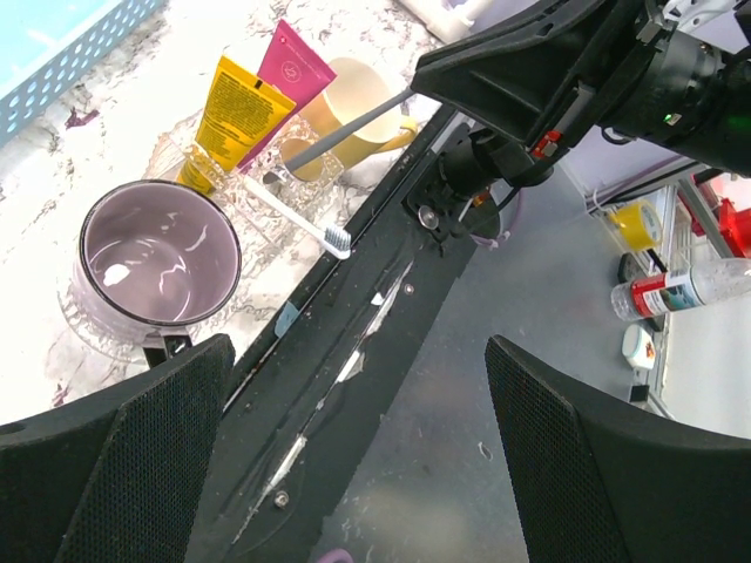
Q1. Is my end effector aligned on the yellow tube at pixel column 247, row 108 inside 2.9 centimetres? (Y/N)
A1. N

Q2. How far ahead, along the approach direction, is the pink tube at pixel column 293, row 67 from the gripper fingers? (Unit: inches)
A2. 8.6 inches

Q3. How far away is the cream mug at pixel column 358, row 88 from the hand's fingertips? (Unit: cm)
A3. 32.8 centimetres

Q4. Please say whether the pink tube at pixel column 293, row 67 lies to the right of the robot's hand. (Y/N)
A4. N

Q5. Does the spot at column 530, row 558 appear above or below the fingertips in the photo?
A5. below

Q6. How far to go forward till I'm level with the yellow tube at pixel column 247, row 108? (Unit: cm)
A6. 17.4 centimetres

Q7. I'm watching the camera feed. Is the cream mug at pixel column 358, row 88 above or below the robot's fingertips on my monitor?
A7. above

